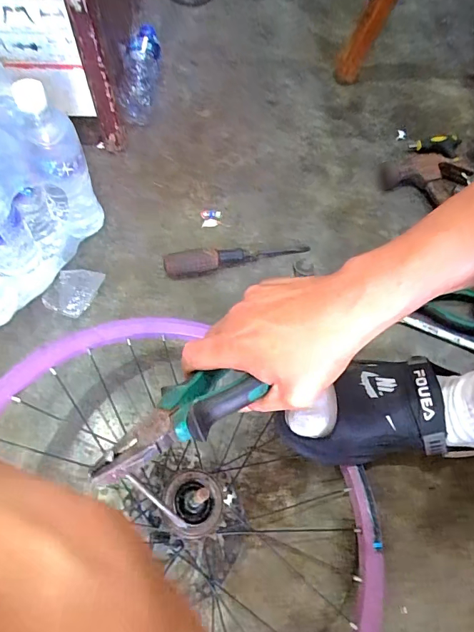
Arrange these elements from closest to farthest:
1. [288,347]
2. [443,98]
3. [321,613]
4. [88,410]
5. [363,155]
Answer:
[288,347] < [321,613] < [88,410] < [363,155] < [443,98]

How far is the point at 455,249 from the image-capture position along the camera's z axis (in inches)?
10.80

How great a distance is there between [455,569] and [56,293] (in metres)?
0.575

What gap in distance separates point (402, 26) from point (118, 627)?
102.8 cm

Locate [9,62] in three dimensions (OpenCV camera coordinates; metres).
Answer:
(-0.333, -0.371, 0.607)

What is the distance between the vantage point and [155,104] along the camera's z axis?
721 mm

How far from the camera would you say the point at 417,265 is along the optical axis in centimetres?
27.5

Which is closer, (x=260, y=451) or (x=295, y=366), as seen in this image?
(x=295, y=366)

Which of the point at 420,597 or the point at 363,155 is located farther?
the point at 363,155

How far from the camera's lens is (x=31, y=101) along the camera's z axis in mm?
437

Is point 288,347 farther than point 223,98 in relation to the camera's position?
No

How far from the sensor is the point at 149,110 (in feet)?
2.307

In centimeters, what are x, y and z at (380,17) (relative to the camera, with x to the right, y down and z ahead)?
(24.6, -51.4, 71.4)

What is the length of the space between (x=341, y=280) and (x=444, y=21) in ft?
3.205

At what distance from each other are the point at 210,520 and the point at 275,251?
38.8cm

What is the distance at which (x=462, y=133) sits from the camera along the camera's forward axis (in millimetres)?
745

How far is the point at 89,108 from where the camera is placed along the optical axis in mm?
680

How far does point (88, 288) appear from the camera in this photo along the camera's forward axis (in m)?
0.557

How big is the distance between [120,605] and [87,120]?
2.512ft

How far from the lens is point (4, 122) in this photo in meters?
0.442

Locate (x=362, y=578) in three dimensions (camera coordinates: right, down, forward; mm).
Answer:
(123, 257, 407)

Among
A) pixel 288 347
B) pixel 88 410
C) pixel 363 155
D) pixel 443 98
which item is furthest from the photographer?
pixel 443 98
